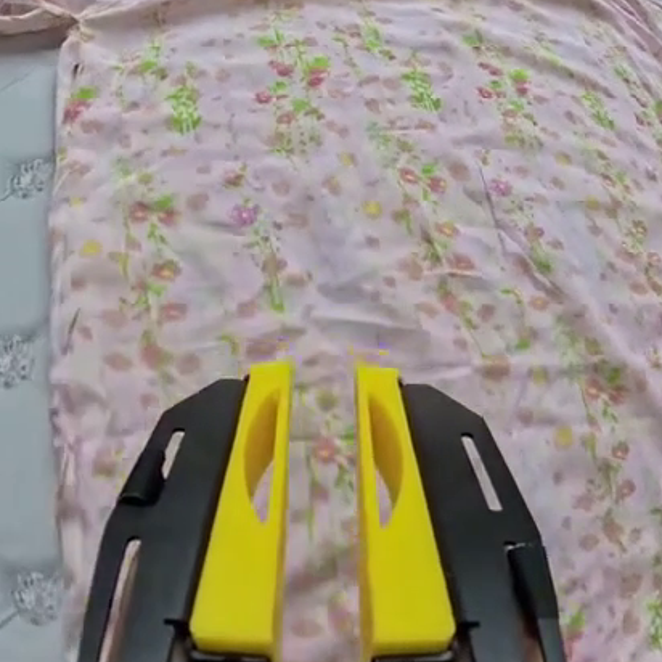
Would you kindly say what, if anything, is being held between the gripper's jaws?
The gripper is not holding anything between its jaws.

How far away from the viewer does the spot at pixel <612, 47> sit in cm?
around 37.6 cm

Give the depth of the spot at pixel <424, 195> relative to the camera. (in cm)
around 28.0 cm

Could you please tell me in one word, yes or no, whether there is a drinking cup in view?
No.

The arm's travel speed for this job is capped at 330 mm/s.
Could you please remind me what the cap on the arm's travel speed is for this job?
330 mm/s.

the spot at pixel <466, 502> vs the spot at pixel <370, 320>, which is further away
the spot at pixel <370, 320>

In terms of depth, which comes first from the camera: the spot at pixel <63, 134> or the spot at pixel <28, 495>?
the spot at pixel <28, 495>

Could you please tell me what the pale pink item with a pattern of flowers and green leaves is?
It is a piece of floral fabric, spread out like a sheet.

